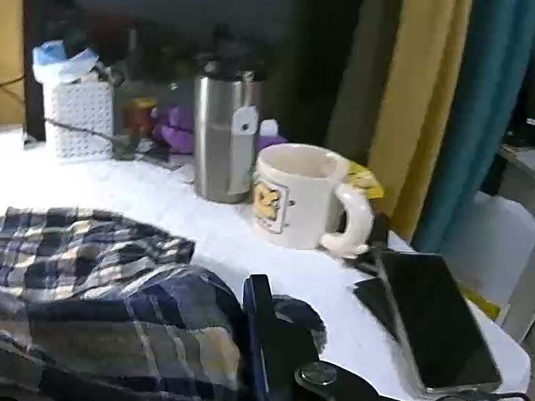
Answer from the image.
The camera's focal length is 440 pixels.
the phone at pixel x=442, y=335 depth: 31 cm
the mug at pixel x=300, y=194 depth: 42 cm
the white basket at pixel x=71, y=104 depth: 57 cm
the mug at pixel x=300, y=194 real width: 12 cm
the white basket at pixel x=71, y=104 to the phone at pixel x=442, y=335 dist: 52 cm
